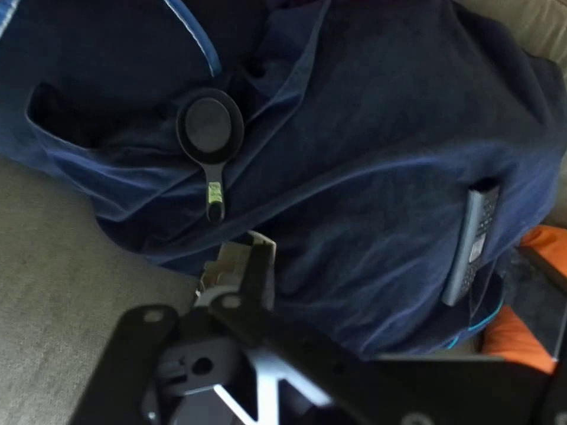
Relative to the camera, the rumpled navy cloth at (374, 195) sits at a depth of 55.3 centimetres.
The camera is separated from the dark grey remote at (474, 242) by 57.9 centimetres.
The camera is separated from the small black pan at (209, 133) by 55.9 centimetres.
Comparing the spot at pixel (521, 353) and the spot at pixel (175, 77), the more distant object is the spot at pixel (521, 353).
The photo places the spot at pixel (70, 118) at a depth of 51.0 centimetres.
